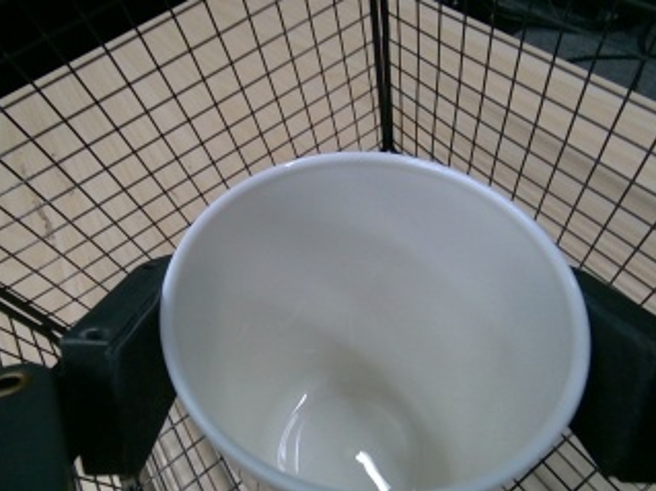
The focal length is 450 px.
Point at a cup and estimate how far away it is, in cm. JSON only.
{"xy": [375, 329], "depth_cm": 10.9}
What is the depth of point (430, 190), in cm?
8.4
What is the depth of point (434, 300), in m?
0.096
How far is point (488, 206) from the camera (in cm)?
7.9
